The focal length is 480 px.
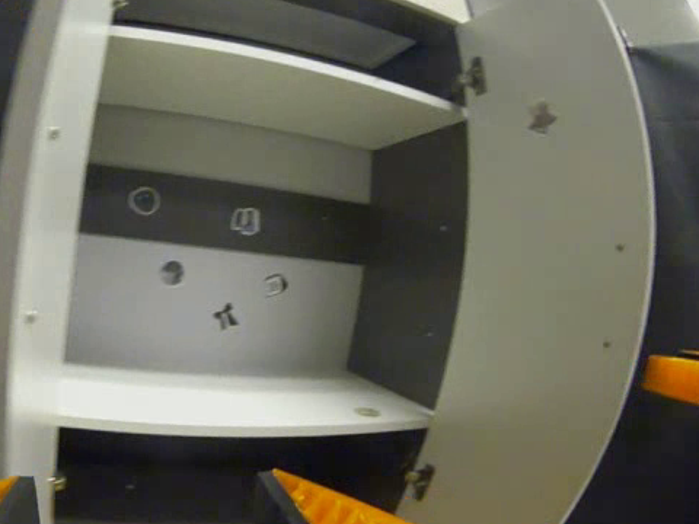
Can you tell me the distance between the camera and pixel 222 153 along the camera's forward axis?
715 millimetres

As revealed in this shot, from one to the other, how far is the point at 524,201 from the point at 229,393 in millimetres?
456

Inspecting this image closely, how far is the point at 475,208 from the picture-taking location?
23.63 inches

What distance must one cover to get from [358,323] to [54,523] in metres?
0.605

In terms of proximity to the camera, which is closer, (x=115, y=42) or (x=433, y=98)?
(x=115, y=42)

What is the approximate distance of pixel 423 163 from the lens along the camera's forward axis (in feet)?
2.369

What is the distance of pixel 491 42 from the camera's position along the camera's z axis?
1.843ft

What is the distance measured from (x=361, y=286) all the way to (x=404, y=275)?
12.8 centimetres

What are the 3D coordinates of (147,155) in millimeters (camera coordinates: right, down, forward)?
(-303, -193, 655)

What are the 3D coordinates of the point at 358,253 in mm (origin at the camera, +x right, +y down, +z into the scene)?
(18, -16, 848)

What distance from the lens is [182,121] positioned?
0.681 m

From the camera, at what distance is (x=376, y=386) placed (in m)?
0.742

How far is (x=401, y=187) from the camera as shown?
2.532ft

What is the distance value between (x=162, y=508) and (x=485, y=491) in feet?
1.410

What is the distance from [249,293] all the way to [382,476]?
39.8cm

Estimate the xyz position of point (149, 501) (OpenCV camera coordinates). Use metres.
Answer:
(-0.245, 0.391, 0.535)

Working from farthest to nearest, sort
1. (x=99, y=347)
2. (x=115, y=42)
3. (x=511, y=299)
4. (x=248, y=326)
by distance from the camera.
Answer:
(x=248, y=326)
(x=99, y=347)
(x=511, y=299)
(x=115, y=42)

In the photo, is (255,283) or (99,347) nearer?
(99,347)

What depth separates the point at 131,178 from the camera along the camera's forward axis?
0.641 meters

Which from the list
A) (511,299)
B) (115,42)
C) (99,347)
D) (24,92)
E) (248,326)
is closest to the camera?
(24,92)

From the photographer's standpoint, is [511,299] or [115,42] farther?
[511,299]

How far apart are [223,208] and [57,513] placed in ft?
1.871

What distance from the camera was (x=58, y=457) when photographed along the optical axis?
0.569 meters
